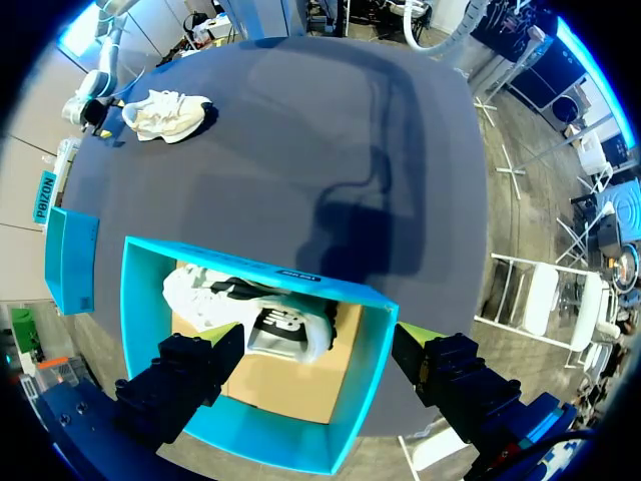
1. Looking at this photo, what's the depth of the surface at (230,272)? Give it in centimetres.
about 20.0 centimeters
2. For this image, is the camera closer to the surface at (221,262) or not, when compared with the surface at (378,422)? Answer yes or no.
yes
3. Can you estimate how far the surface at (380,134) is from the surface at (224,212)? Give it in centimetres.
about 32.5 centimeters
